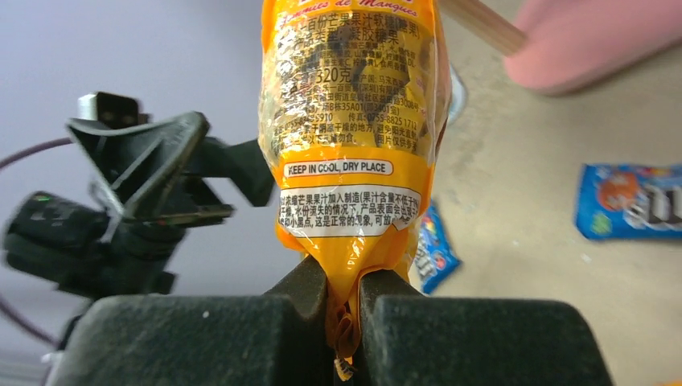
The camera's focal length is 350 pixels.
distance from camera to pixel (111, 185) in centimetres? Roughly 23.1 centimetres.
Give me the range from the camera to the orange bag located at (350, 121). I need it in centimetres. Around 9.9 centimetres.
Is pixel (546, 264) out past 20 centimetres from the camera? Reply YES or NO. YES
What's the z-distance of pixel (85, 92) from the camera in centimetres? The depth is 57.1 centimetres.
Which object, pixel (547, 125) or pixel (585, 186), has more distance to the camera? Farther: pixel (547, 125)
